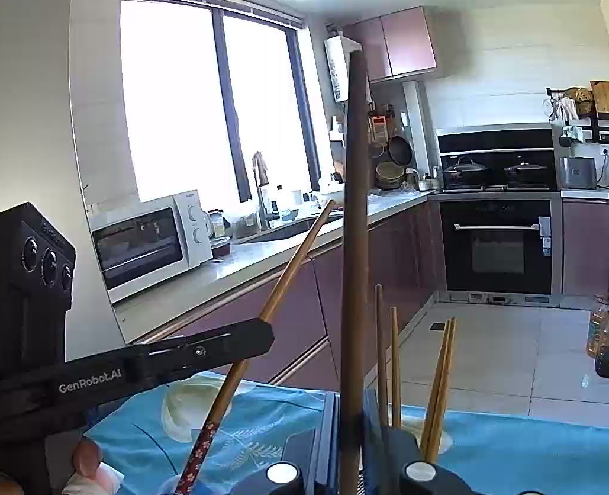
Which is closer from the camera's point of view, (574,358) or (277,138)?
(574,358)

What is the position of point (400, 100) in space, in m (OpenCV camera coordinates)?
(0.750, -1.253, 2.789)

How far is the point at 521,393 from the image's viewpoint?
1.320 meters

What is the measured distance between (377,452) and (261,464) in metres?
0.346

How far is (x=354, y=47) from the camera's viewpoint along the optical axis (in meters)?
2.516

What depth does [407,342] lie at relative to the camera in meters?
2.024

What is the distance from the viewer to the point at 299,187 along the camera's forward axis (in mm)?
2497

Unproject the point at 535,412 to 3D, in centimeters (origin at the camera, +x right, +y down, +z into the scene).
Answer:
(95.9, 65.6, 116.8)

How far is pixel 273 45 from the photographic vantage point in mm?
2280

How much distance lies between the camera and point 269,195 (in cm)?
189.4

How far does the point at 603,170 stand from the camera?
193.3 centimetres

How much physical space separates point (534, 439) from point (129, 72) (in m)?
1.852

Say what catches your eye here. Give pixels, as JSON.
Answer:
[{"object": "darker brown wooden chopstick", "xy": [357, 237]}]

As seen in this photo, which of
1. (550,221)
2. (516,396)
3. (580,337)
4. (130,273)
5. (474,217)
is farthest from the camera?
(474,217)

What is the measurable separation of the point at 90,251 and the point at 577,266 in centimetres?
245.5

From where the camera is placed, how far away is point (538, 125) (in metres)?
2.144

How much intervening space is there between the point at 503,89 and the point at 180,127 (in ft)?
7.464

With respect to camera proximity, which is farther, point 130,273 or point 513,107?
point 513,107
